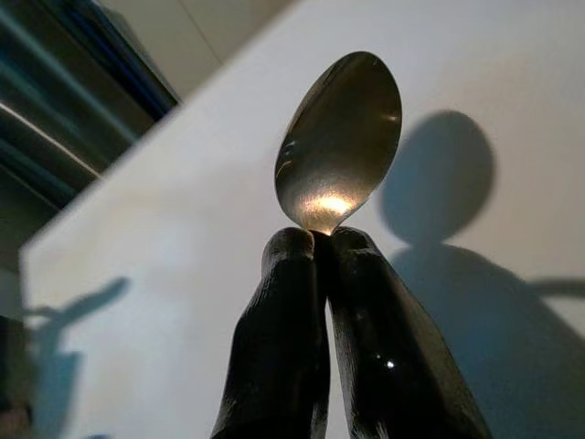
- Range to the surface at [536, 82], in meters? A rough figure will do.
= 0.15
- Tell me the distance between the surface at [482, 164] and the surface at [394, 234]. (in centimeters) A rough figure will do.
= 4
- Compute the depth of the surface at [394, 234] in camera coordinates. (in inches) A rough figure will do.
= 5
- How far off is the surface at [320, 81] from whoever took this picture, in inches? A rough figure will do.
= 4
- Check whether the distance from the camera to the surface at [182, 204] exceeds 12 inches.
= No.
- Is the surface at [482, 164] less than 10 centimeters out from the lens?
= No.
